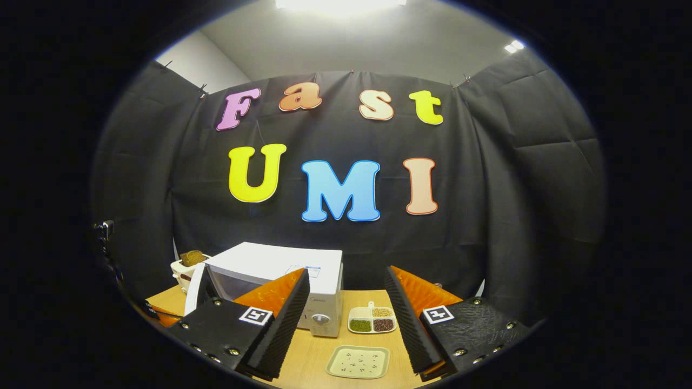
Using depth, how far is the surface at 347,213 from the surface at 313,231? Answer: approx 21.9 cm
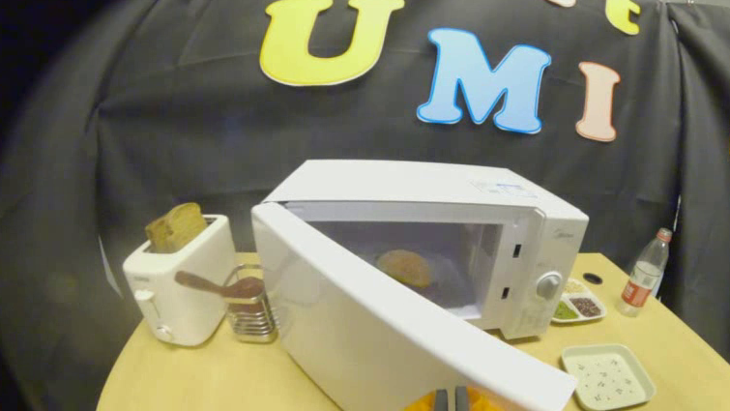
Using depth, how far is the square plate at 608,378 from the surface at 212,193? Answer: approx 97.2 cm
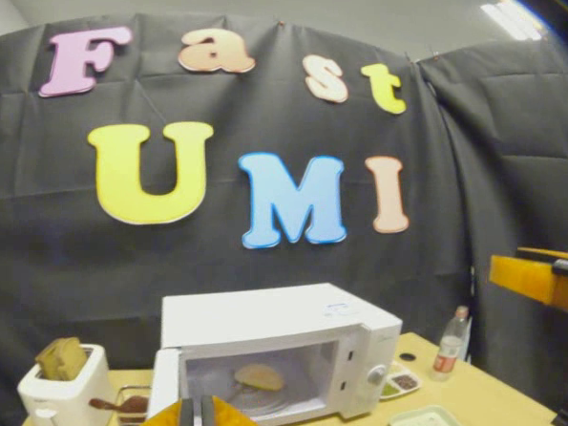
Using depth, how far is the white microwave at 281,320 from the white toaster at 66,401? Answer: approx 41.2 cm
